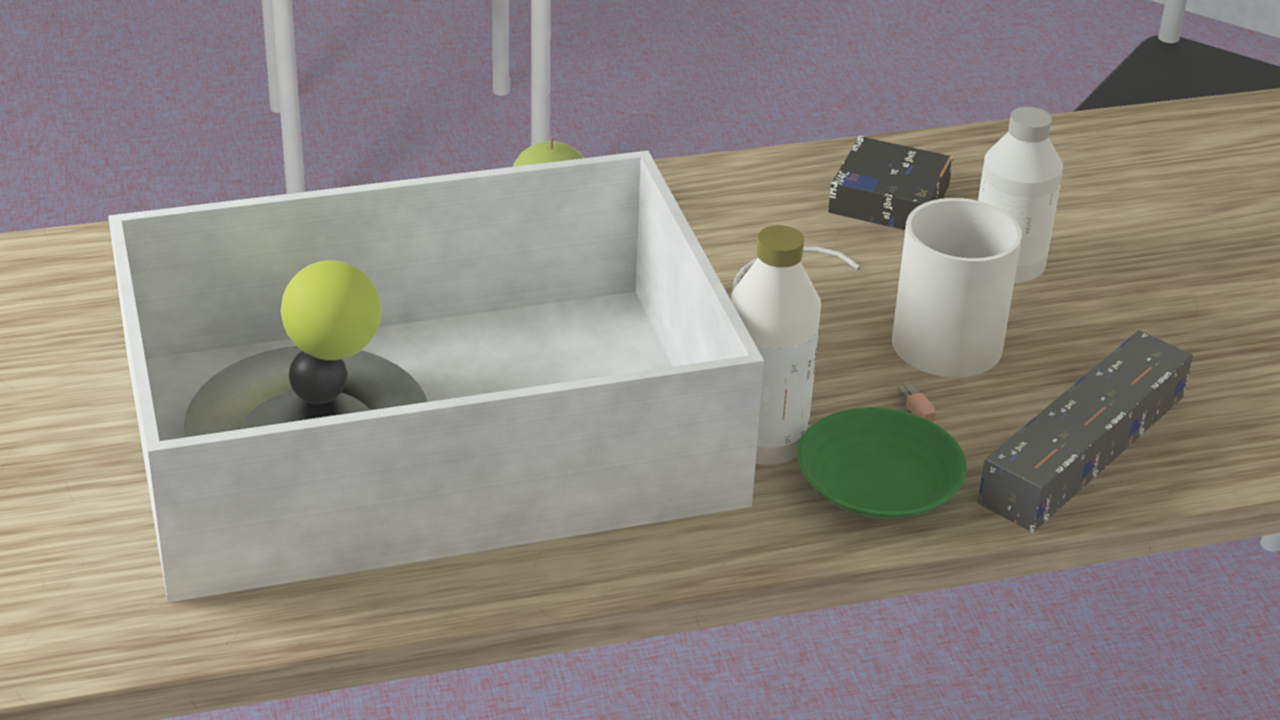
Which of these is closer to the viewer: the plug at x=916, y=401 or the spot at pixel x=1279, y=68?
the plug at x=916, y=401
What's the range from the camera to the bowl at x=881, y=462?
approx. 1.45 metres
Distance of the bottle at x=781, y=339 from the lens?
approx. 1.39 metres
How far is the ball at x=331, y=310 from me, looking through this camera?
approx. 1.41 metres
